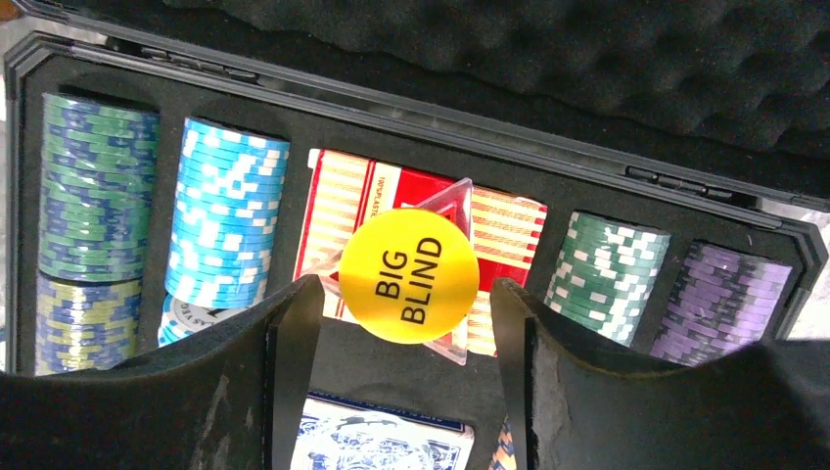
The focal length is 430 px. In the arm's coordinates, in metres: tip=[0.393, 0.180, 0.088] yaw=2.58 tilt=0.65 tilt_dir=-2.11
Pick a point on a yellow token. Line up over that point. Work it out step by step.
Yellow token: pixel (407, 261)
Going straight down, the gripper lands at: (406, 284)
Error right in the picture: about 0.001 m
Error up in the picture: about 0.008 m
Picture right, in the arm's axes = (cos(yaw), sin(yaw)) = (cos(2.58), sin(2.58)) = (-0.846, 0.533)
Picture up, in the arm's axes = (-sin(yaw), cos(yaw)) = (-0.533, -0.846)
Move = error right * picture right + error up * picture up = 0.001 * (-0.846, 0.533) + 0.008 * (-0.533, -0.846) = (-0.005, -0.006) m
New position = tip + move = (0.393, 0.180) + (-0.005, -0.006) = (0.388, 0.174) m
Distance to move = sqrt((-0.005)^2 + (-0.006)^2) = 0.008 m
Lined up already (within 0.02 m)? 0.008 < 0.02, so yes
